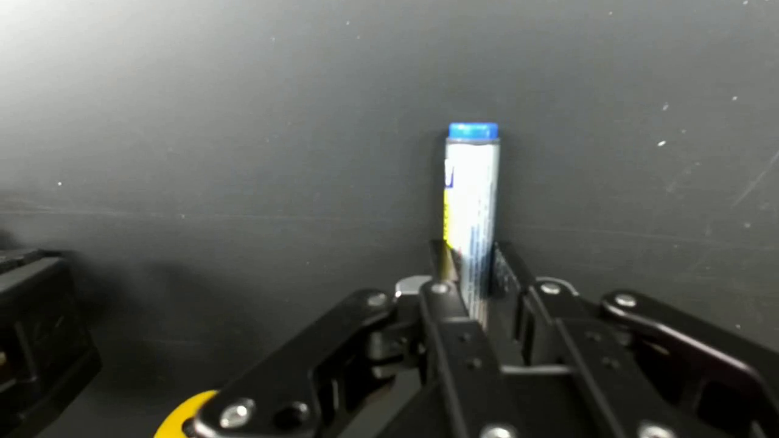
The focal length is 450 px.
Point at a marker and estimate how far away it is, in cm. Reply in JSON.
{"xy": [471, 188], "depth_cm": 15.8}
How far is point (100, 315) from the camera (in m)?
0.199
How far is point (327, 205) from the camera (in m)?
0.180
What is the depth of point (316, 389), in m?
0.092
